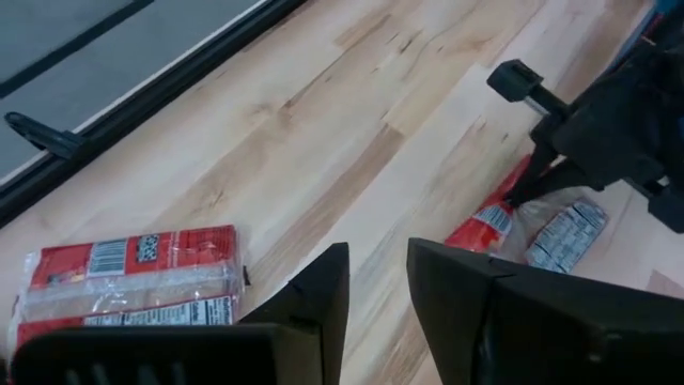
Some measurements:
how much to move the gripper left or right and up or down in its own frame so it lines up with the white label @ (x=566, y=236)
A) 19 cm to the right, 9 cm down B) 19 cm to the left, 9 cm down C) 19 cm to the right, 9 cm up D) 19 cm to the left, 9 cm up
A)
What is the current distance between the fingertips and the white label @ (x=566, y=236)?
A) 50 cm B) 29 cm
B)
